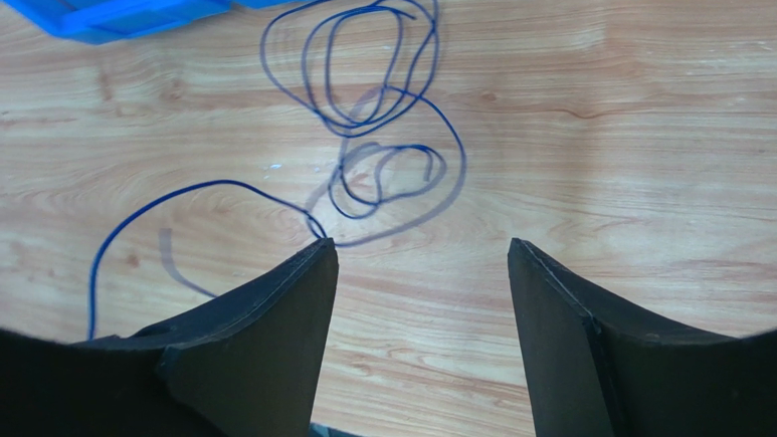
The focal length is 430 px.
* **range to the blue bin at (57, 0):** 33.2 cm
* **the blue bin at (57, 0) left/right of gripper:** left
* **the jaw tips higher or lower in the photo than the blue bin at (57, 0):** lower
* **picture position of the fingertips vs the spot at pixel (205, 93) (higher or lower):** lower
